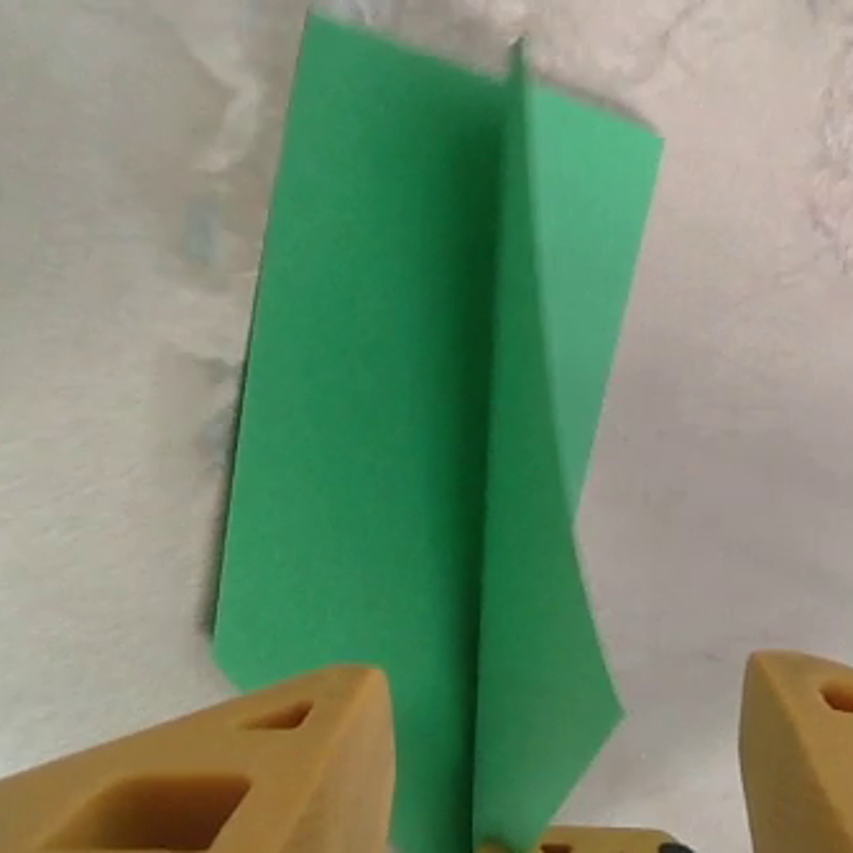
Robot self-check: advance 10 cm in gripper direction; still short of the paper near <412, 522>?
no

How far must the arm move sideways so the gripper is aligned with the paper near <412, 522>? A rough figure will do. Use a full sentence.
The lateral move that lines the hand up with the paper near <412, 522> is 3 cm to the left.

